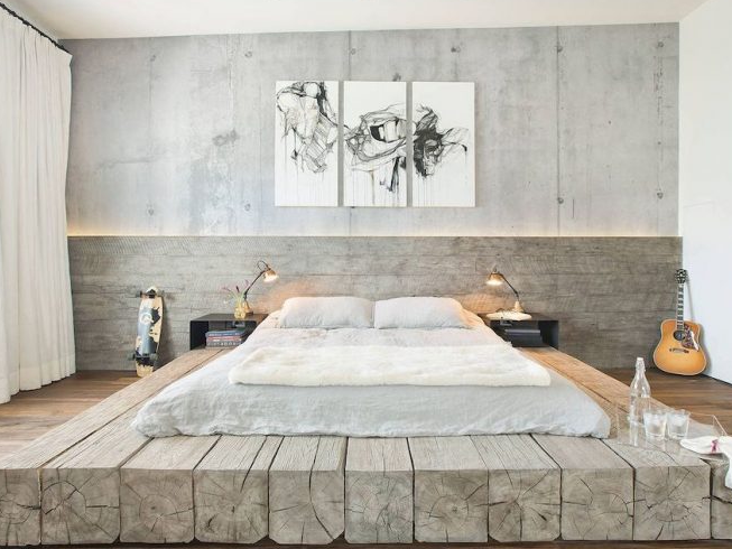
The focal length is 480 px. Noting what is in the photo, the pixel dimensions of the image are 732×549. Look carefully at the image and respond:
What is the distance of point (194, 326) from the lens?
391cm

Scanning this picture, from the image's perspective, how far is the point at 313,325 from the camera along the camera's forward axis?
3559mm

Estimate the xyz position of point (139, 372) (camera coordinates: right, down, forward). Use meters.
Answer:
(-1.90, 0.82, 4.04)

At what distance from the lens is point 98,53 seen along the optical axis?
425 cm

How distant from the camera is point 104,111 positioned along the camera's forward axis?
4267 millimetres

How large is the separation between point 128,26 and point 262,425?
3.80 m

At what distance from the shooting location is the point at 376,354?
2448mm

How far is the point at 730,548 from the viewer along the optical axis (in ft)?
5.34

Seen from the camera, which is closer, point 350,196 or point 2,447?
point 2,447

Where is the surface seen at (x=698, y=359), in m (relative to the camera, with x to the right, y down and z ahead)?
(2.71, 0.69, 3.84)

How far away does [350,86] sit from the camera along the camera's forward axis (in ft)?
13.7

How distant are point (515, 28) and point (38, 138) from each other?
4.08m

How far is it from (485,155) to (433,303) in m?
1.49

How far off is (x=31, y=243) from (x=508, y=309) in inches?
152

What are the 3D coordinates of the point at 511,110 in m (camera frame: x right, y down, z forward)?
(1.29, -1.46, 4.17)

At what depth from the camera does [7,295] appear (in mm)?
3436

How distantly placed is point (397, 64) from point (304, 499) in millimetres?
3678

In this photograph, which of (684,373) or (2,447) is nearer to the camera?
(2,447)

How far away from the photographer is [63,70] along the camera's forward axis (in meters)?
4.12

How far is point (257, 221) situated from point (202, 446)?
2680 mm
